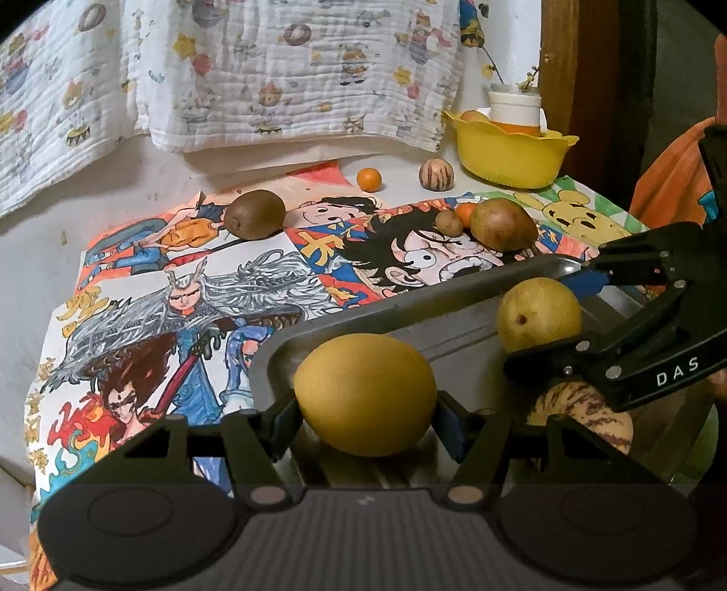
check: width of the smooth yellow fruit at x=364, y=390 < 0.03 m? No
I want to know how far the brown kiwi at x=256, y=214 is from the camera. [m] Approx. 0.302 m
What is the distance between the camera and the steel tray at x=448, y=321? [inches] Approx. 9.1 in
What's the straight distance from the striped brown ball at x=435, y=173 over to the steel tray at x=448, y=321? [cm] Approx. 27.5 cm
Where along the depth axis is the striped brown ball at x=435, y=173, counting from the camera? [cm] Approx. 42.1 cm
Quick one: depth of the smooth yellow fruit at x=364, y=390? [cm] Approx. 12.3 cm
